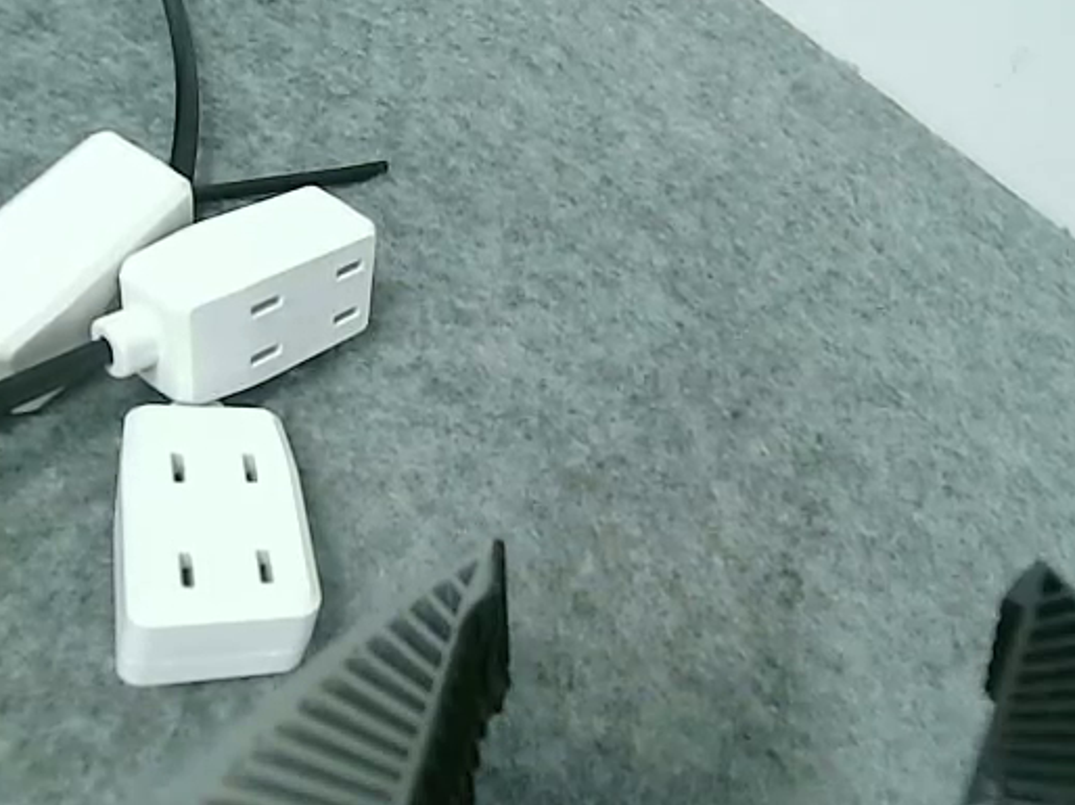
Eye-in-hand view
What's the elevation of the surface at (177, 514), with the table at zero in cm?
2.4 cm

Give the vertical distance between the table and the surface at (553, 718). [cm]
0.0 cm

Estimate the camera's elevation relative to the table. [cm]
17.7 cm

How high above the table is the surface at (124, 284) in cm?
2.7 cm

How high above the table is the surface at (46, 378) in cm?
1.9 cm

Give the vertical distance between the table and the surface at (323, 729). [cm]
8.5 cm

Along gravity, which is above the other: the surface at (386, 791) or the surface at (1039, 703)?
The surface at (1039, 703)

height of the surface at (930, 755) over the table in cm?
0.0 cm

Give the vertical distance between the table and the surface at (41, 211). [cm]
2.9 cm

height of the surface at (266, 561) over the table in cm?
2.6 cm

